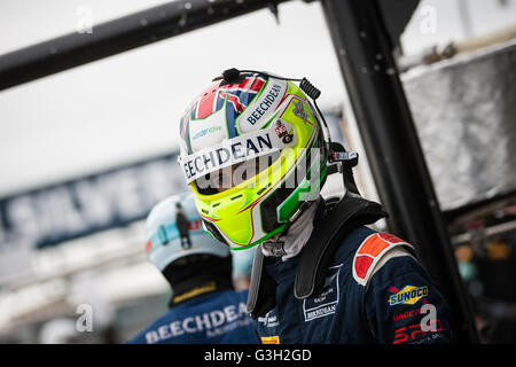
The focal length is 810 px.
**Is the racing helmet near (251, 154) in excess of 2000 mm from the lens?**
no

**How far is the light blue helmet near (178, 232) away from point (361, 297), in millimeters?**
835

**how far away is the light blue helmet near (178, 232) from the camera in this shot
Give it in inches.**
85.6

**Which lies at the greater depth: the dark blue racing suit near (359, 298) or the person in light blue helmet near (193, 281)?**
person in light blue helmet

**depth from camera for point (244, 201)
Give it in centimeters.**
152.9

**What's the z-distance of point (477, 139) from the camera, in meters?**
2.233

